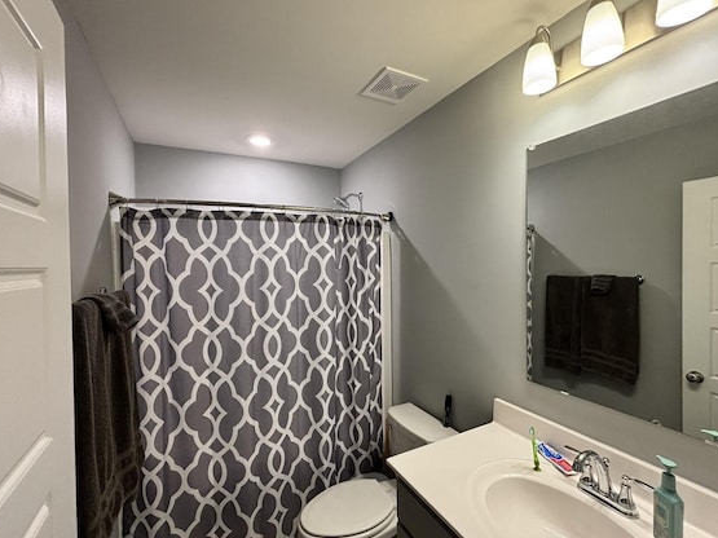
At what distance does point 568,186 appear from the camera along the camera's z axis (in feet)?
3.54

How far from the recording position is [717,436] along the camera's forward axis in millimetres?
746

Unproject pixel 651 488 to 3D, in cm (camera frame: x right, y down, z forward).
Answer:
(76, 57, 82)

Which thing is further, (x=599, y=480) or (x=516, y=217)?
(x=516, y=217)

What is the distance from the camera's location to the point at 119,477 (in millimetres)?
1146

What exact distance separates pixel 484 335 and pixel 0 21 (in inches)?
61.1

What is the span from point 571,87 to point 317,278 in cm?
140

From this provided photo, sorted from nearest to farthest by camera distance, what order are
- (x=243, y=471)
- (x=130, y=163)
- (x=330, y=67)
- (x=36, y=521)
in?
(x=36, y=521) < (x=330, y=67) < (x=243, y=471) < (x=130, y=163)

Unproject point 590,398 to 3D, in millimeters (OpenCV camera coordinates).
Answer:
(745, 417, 1013)

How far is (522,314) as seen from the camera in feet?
4.06

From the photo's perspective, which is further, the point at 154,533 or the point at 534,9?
the point at 154,533

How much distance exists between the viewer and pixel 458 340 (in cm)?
154

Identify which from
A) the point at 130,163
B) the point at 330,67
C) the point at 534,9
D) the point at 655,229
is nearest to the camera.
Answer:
the point at 655,229

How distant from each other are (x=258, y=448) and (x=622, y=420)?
1.58m

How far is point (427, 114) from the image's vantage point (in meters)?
1.73

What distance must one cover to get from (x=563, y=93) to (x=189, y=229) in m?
1.64

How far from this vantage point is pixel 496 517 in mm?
908

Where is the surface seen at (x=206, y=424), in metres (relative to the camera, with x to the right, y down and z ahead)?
(-0.73, 0.75, 1.61)

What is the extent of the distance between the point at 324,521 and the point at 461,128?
1844 mm

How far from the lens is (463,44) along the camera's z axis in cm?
122

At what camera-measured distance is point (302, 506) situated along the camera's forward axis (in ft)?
5.89

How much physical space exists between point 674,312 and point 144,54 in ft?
6.55

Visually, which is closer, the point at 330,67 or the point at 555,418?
the point at 555,418
